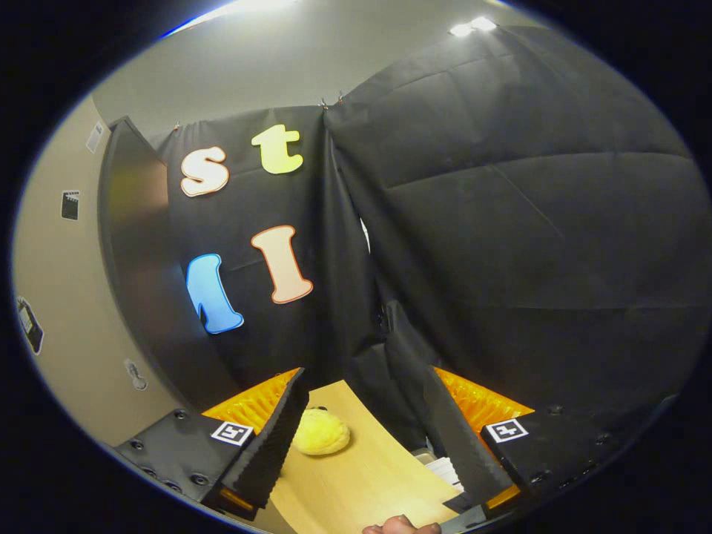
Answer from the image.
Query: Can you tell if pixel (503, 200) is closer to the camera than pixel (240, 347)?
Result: yes
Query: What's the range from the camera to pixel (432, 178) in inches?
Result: approximately 21.6in
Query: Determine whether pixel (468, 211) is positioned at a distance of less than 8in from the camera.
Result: no
